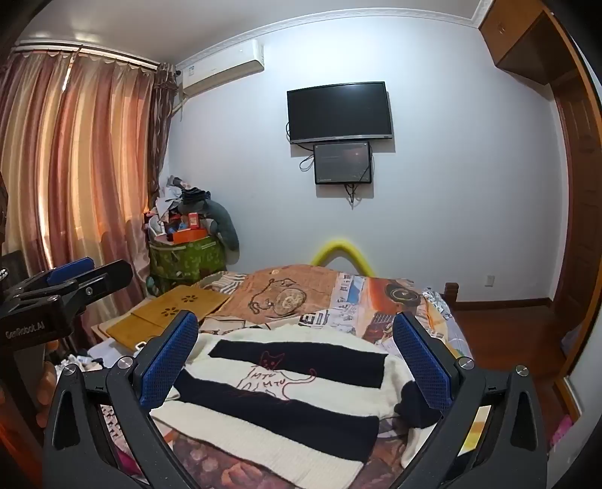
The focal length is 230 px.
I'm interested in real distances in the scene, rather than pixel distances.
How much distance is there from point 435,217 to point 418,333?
1631 mm

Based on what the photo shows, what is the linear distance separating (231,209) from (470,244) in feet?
6.374

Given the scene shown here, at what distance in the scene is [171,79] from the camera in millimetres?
1670

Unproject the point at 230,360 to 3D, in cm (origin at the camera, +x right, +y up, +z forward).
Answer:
(-15.0, -26.0, 48.7)

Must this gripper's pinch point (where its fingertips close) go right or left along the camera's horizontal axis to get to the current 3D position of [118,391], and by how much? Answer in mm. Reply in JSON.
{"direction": "left", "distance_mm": 60}

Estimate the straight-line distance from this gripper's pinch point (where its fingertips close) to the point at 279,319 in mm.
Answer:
687

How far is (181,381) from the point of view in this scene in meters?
0.406

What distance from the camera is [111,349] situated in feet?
2.180

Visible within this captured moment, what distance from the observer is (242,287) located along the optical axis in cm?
98.9

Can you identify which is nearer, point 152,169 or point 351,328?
point 351,328

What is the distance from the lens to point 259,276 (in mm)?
1022

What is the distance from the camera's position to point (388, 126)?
4.272ft

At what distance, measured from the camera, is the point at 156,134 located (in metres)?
1.747

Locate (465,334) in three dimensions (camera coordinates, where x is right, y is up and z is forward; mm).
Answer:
(1164, -572, 1186)

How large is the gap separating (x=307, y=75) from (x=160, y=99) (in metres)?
1.442

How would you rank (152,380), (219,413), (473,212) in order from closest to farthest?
1. (152,380)
2. (219,413)
3. (473,212)

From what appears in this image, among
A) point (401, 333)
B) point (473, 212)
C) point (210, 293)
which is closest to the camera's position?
point (401, 333)

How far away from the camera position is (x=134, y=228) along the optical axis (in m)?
1.661

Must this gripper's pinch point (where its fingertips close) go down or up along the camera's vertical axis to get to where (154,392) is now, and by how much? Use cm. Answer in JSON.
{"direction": "down", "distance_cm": 1.9}

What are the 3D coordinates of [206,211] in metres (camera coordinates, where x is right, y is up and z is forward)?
(-0.693, 0.305, 1.742)

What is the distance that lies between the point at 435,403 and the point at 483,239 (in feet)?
5.996

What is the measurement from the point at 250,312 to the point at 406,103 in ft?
5.384

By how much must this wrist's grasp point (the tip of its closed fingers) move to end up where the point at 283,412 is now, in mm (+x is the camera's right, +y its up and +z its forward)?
(-18, -211, 164)

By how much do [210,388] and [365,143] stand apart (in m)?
1.539

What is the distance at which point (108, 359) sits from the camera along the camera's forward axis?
23.74 inches

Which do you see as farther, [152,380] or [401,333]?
[401,333]

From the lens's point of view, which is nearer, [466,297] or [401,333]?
[401,333]
